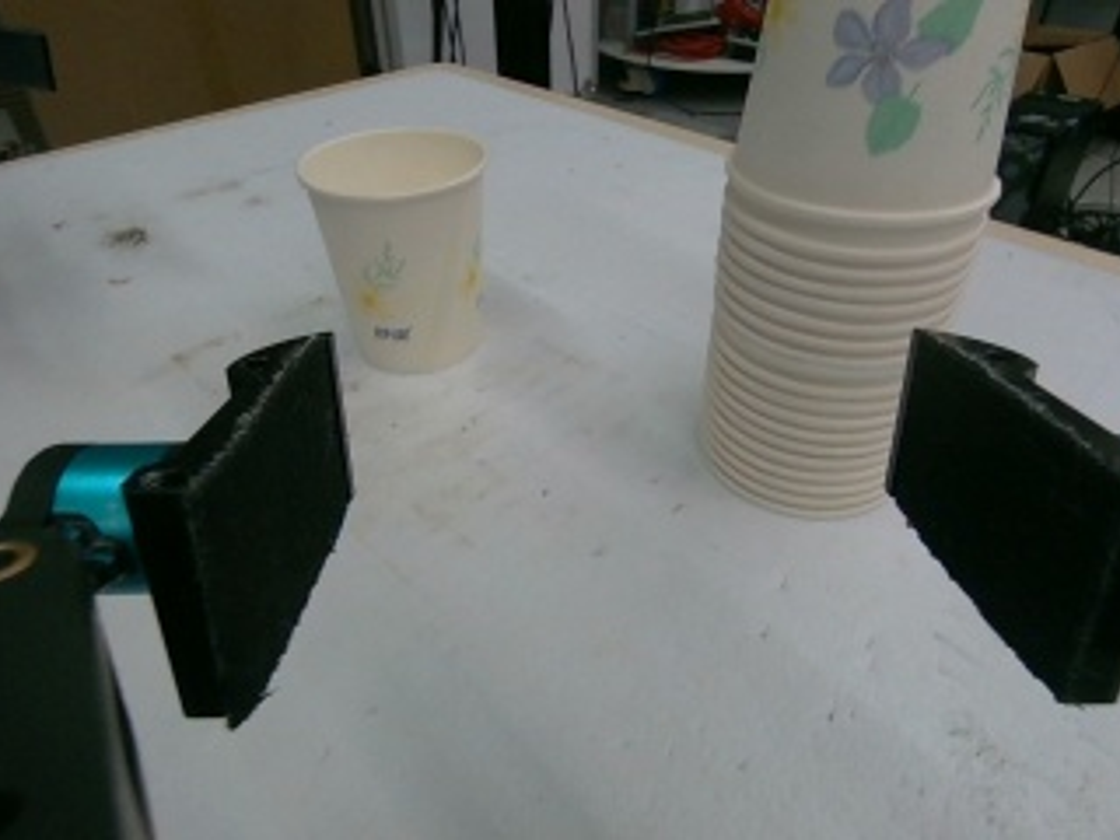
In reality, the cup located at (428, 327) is 2.1 inches wide.
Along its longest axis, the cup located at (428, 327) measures 3.9 inches.
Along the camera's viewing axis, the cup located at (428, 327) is 11.8 inches out.
